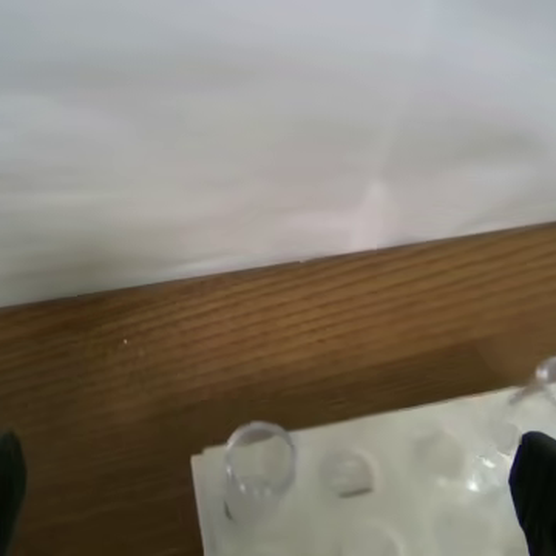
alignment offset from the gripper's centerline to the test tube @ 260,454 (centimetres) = left 0.3; down 4.3
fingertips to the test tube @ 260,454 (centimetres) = 6.2
